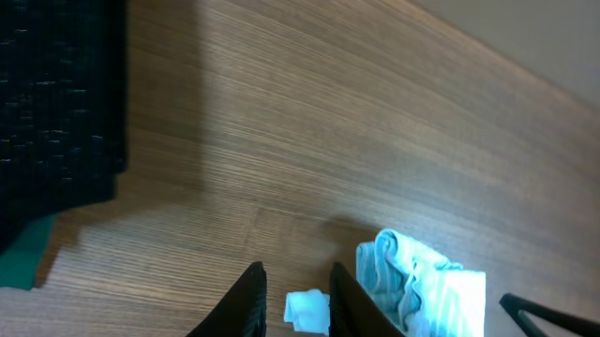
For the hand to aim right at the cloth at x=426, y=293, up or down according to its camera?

Down.

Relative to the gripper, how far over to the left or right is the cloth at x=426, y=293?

11.8 cm to the right.

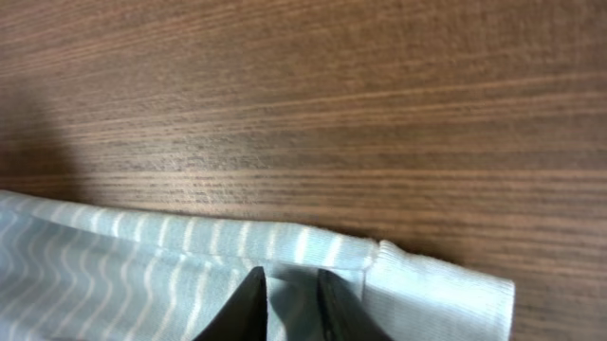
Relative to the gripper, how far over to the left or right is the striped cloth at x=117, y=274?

7.7 cm to the left.

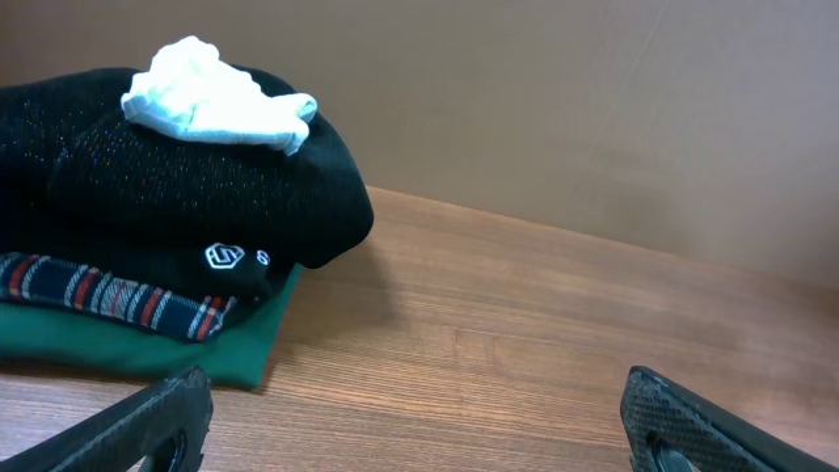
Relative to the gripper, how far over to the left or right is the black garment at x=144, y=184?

15.7 cm to the left.

